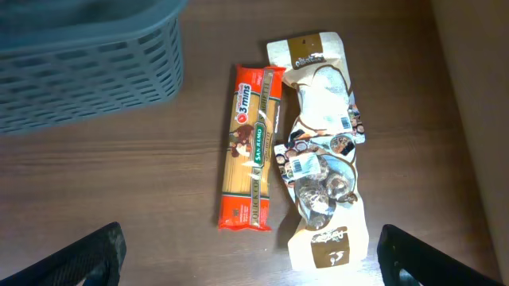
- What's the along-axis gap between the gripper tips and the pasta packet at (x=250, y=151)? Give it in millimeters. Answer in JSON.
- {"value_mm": 325}
